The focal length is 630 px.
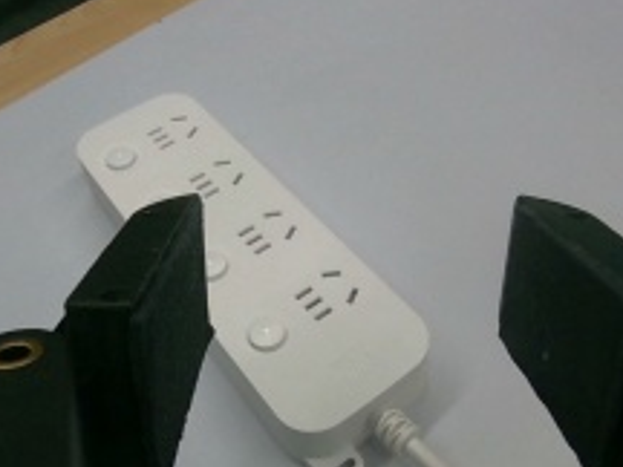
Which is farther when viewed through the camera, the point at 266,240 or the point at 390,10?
the point at 390,10

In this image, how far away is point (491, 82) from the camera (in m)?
0.37

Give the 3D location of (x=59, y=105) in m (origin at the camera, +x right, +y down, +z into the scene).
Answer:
(-0.155, -0.078, 0.388)

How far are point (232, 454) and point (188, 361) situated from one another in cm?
15.9

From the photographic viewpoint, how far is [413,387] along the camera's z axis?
234 mm

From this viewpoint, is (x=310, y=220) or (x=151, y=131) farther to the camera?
(x=151, y=131)

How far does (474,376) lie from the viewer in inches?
10.04

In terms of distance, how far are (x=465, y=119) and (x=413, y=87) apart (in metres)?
0.04

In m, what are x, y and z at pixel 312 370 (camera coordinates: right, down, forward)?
(0.001, 0.051, 0.229)

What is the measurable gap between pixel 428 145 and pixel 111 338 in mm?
287

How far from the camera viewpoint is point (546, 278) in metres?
0.10

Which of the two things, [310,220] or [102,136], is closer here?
[310,220]

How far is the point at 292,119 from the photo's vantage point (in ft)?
1.20

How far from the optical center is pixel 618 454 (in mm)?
82

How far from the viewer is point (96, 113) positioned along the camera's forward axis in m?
0.38

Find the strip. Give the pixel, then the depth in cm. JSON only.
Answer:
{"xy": [258, 286], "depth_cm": 25.5}

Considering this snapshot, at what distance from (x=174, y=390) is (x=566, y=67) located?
0.35m

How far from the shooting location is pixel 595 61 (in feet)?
1.24
